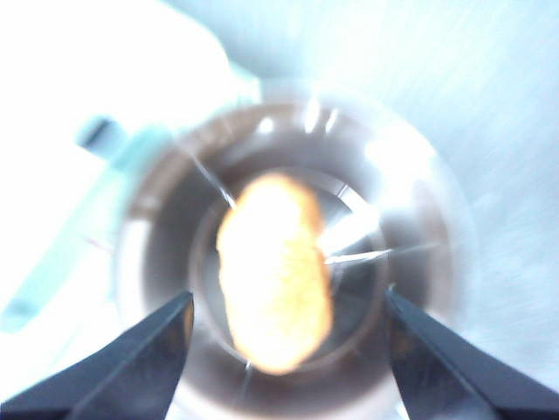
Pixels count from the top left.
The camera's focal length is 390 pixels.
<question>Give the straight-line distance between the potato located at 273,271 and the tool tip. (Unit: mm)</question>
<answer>about 48 millimetres</answer>
